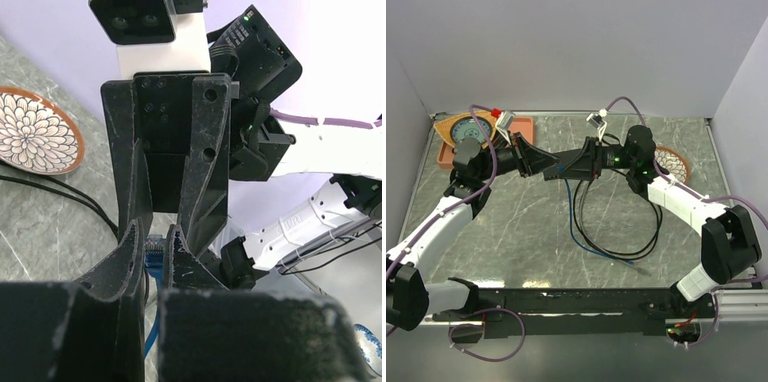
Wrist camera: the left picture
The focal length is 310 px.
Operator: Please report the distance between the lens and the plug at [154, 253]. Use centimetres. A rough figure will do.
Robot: 10 centimetres
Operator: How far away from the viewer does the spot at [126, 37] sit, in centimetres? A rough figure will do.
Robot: 18 centimetres
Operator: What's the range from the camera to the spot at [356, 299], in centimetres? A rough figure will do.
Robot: 105 centimetres
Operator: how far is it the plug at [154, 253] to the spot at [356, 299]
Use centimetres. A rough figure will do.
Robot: 114 centimetres
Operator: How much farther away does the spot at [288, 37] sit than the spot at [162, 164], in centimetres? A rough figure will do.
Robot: 43 centimetres
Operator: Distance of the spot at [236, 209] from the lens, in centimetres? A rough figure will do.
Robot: 91 centimetres
